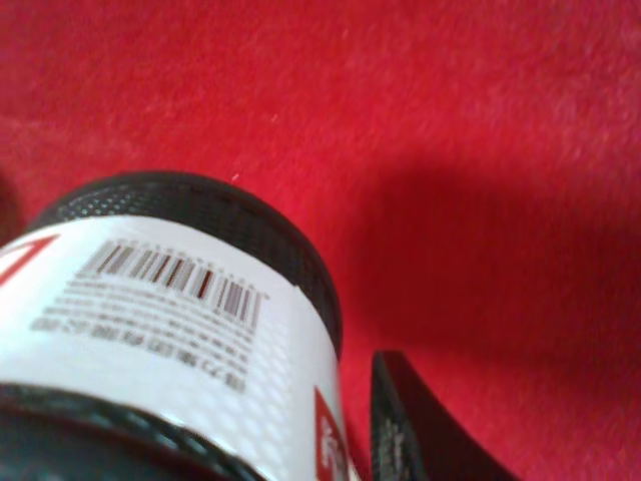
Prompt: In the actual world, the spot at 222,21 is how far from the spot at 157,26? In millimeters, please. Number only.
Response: 25

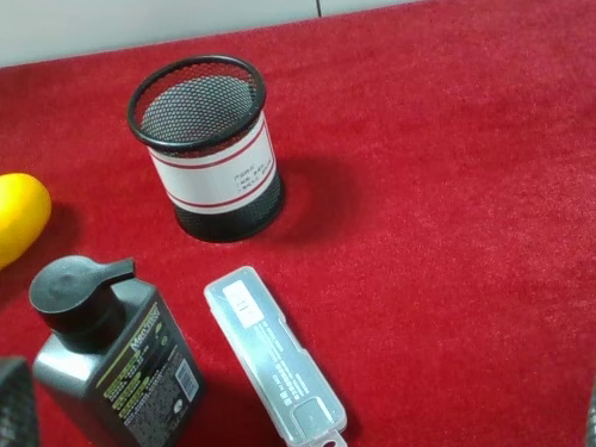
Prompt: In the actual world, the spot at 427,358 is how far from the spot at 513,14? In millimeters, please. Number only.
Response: 339

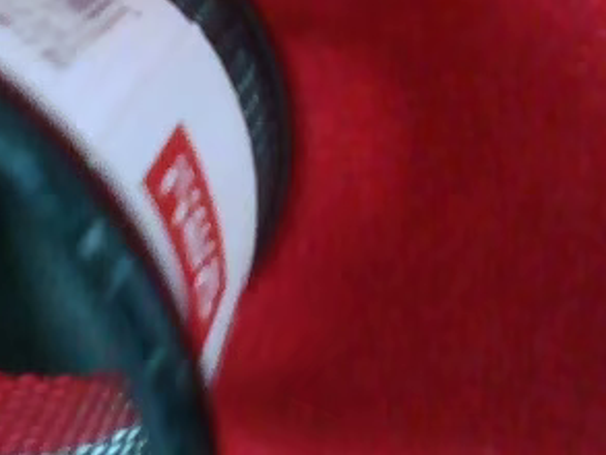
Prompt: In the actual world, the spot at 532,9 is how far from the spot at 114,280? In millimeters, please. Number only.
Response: 106

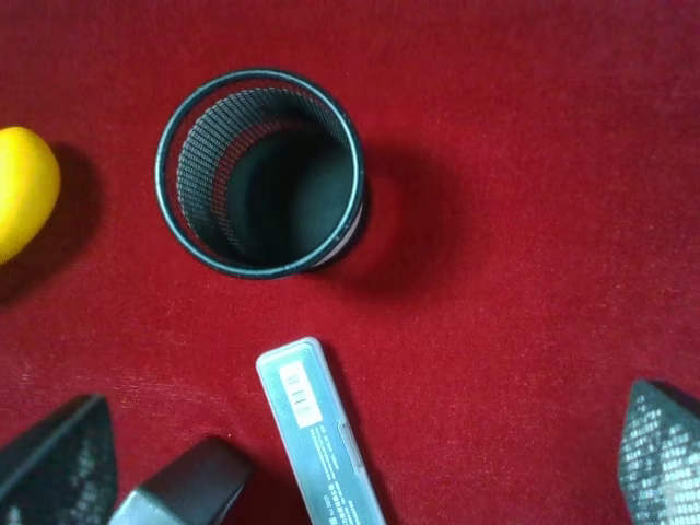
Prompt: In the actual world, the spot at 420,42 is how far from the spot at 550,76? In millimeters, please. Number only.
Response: 74

